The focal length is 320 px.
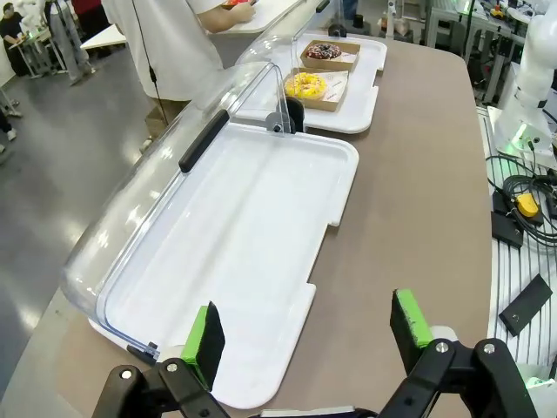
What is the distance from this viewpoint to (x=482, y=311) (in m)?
0.38

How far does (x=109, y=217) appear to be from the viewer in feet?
1.08

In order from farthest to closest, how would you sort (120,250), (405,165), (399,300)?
(405,165) > (120,250) > (399,300)

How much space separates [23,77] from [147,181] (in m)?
4.86

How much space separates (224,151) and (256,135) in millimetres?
70

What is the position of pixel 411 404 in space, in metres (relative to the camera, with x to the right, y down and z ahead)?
(0.036, 0.049, 0.066)

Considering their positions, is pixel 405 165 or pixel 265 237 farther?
pixel 405 165

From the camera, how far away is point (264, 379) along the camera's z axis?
0.35m

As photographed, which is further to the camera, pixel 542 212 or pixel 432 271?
pixel 542 212

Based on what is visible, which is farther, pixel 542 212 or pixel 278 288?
pixel 542 212

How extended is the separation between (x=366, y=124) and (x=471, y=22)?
2.59 meters

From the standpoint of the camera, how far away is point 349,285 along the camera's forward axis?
428 mm

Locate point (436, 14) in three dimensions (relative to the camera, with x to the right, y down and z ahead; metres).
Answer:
(1.501, -1.843, 2.202)

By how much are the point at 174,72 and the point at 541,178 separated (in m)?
1.13

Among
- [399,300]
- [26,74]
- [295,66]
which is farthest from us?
[26,74]

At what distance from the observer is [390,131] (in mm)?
637

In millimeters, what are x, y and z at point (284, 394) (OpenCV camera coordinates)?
(14, 215, 338)

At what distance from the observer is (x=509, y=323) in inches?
19.40

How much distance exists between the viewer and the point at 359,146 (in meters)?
0.61

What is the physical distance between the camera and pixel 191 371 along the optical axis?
0.09 metres

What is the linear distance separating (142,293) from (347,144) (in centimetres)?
44.3

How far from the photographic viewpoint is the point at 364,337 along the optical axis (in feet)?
1.25

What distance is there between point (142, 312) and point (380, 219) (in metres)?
0.39
